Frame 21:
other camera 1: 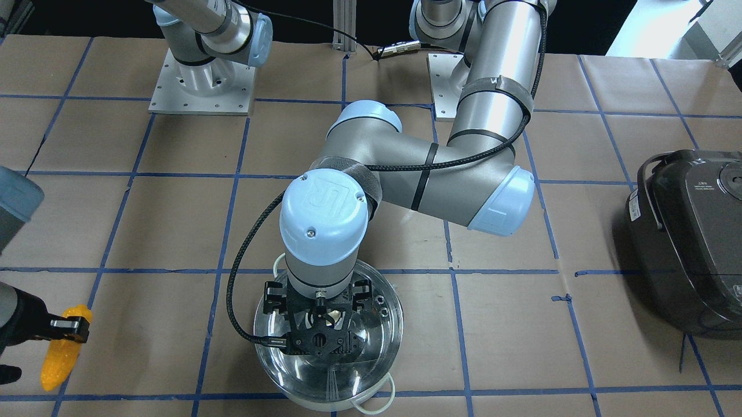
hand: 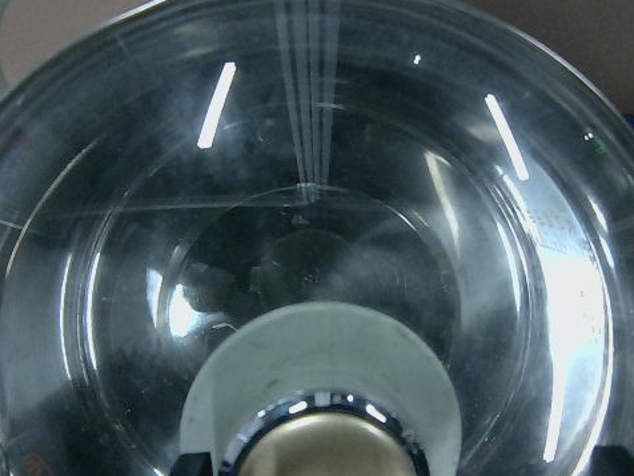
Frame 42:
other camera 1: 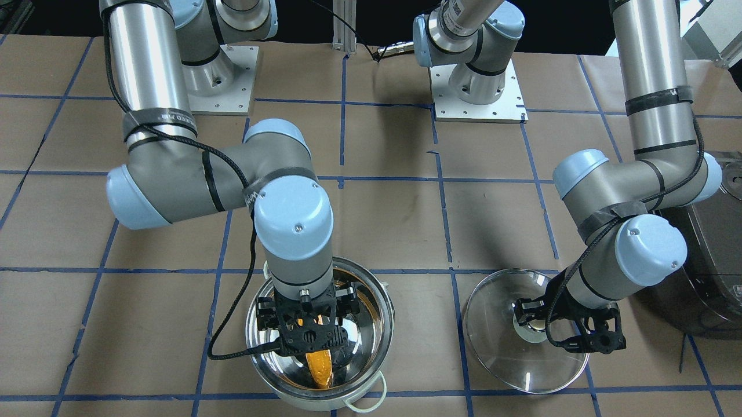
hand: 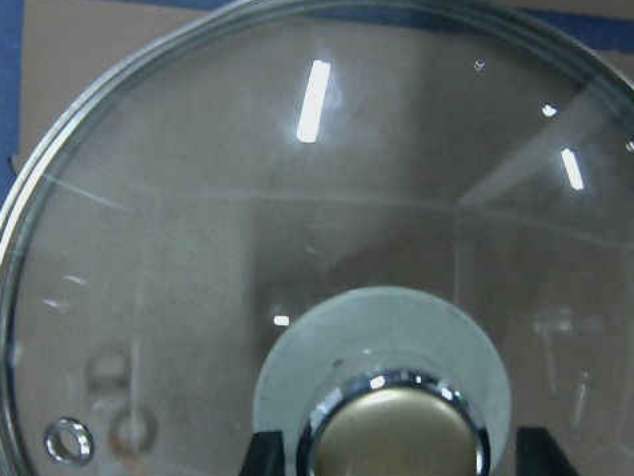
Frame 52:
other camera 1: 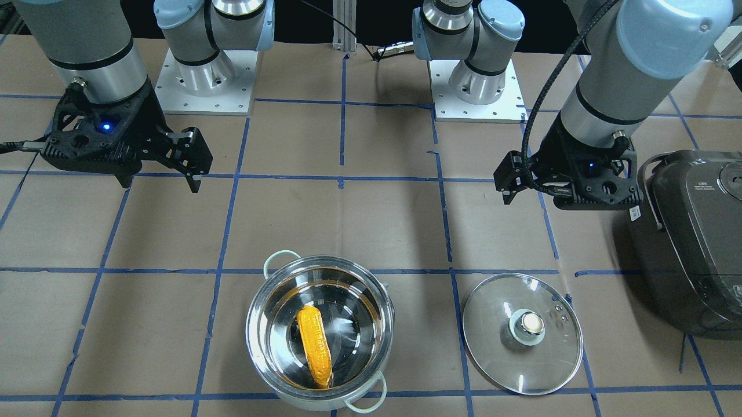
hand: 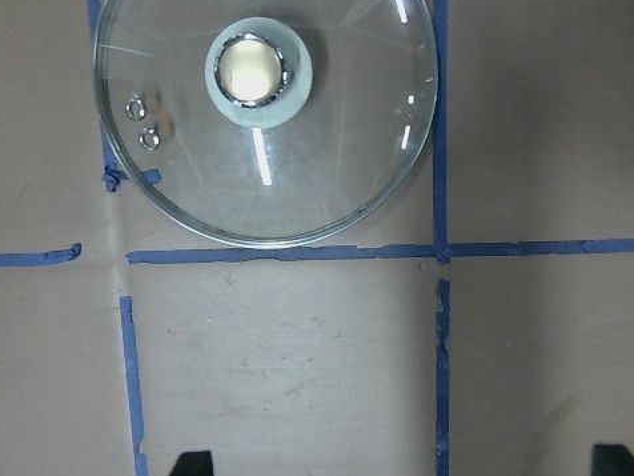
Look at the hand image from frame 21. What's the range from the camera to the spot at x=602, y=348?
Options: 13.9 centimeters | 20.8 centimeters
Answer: 20.8 centimeters
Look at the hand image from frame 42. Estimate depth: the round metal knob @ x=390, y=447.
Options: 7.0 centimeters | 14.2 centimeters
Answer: 14.2 centimeters
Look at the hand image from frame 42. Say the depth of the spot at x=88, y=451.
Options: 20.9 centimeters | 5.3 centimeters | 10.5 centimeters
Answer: 20.9 centimeters
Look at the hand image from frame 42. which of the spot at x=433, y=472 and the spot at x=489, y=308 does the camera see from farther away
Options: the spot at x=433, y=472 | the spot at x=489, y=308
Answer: the spot at x=489, y=308
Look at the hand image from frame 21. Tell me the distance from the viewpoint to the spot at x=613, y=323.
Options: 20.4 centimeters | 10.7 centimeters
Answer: 20.4 centimeters
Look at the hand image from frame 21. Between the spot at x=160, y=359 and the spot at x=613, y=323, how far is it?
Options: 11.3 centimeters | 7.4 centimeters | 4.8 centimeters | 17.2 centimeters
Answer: 17.2 centimeters
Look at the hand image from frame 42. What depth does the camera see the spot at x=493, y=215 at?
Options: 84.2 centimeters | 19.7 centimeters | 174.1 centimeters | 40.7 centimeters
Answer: 19.7 centimeters
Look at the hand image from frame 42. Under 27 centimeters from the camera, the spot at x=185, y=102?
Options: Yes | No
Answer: Yes
